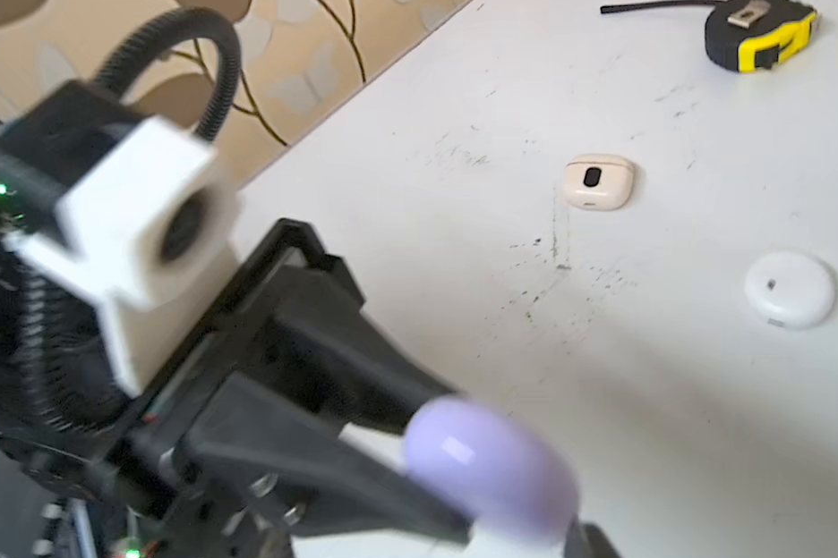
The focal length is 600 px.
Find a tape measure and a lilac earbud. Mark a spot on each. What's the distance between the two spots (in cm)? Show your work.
Tape measure: pixel (760, 26), depth ≈ 49.0 cm
Lilac earbud: pixel (480, 459), depth ≈ 15.9 cm
Offset in the image plane ≈ 33.4 cm
Depth offset = 49.0 - 15.9 = 33.1 cm
Straight-line distance = √(offset in the image plane² + depth offset²) = √(33.4² + 33.1²) = 47.0 cm
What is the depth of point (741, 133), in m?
0.48
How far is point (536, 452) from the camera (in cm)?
16.1
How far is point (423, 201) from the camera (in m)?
0.55
